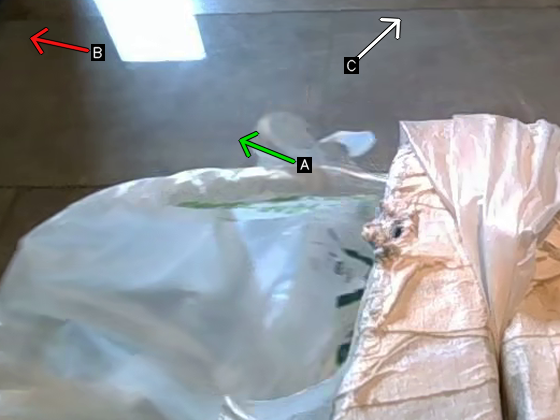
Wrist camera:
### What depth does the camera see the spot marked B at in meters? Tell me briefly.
1.264 m.

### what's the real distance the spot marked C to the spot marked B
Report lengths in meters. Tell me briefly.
0.619 m

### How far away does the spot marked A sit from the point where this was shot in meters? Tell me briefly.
Somewhere near 1.039 m.

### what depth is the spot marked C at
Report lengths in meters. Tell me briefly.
1.147 m.

